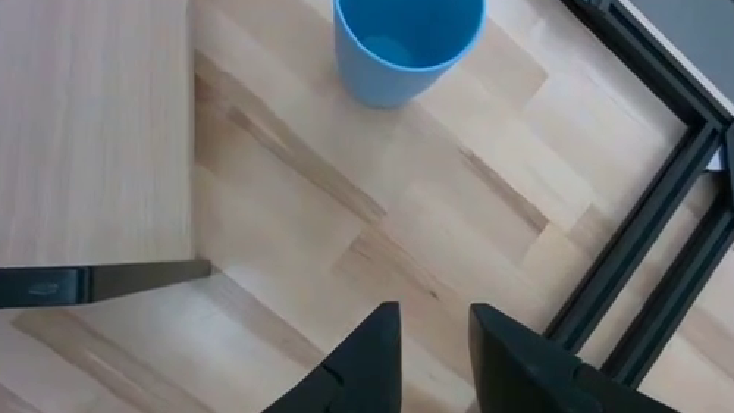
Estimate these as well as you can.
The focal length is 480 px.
> What two moves in the plane normal to the approach direction would put the TCP in line with the light-blue cup, in inches?
Roughly 0.3 inches left and 3.2 inches up.
> Hey, is the hand aimed at the light wooden board seen at 448,203 to within about 0.9 inches?
No.
> How far past the fingertips, in the pointing direction, is the light wooden board seen at 448,203, in inches?
9.2 inches or so.
> Looking down the gripper's axis, how far ahead of the tips is the light-blue cup, in inches?
The light-blue cup: 9.9 inches.
